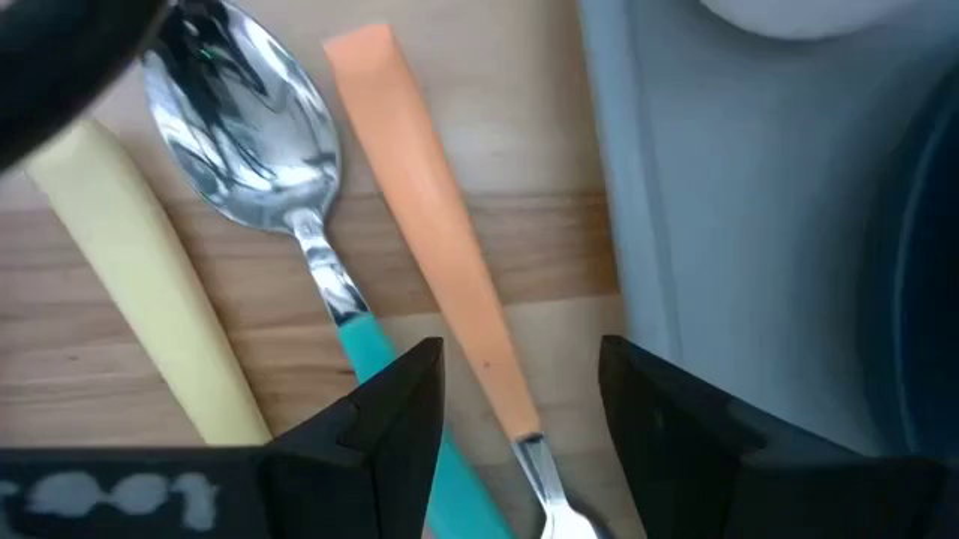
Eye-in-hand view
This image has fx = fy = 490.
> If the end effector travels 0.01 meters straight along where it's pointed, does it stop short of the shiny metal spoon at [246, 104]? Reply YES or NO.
YES
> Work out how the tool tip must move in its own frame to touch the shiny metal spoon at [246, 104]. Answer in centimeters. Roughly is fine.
left 7 centimeters, then up 5 centimeters, then forward 3 centimeters
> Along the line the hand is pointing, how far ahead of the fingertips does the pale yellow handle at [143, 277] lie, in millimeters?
roughly 16 millimeters
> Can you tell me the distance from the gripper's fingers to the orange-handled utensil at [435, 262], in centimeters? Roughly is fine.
roughly 4 centimeters
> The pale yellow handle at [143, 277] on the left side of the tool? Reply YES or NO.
YES
